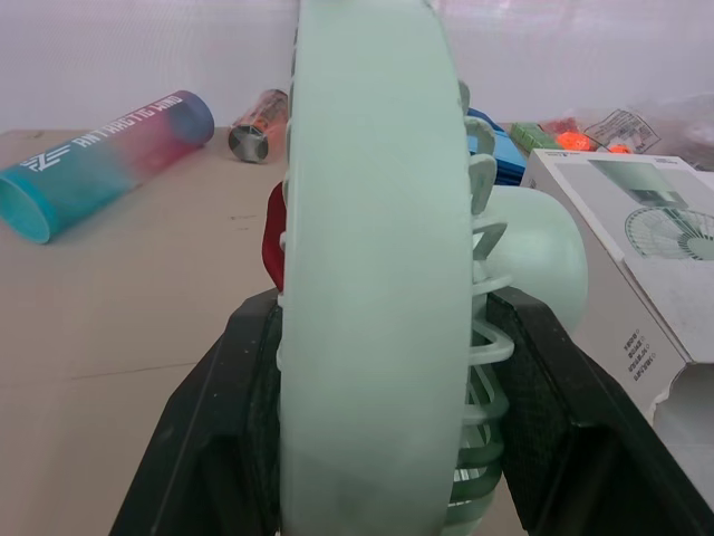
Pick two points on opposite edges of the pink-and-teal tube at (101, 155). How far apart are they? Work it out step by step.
Actual size: about 6.5 cm
Edges: (91, 132), (120, 196)
Size in pixels = sqrt((120 - 91)^2 + (196 - 132)^2) = 70 px
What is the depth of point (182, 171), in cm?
48.4
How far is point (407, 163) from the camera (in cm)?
6.1
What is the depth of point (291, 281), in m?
0.059
